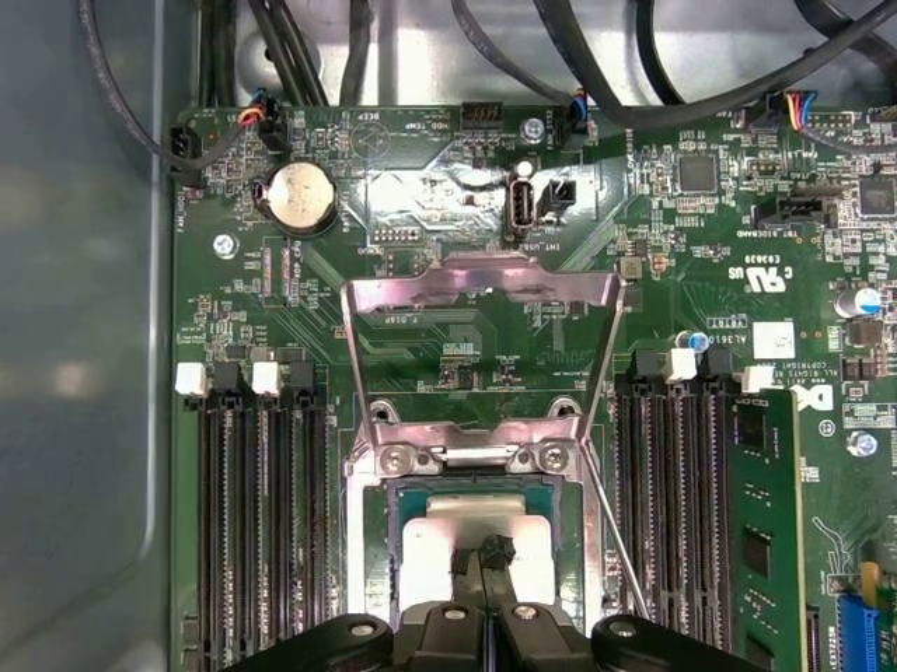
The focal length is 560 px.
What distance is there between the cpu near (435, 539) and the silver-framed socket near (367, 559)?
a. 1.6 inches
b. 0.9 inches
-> b
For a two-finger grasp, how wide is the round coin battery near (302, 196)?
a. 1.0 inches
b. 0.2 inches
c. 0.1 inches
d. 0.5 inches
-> a
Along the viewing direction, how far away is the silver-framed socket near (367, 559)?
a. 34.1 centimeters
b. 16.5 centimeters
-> b
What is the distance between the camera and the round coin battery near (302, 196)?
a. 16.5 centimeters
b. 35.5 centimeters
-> a
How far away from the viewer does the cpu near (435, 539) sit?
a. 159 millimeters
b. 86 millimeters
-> a
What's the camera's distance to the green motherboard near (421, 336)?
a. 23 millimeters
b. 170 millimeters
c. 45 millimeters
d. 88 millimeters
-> b
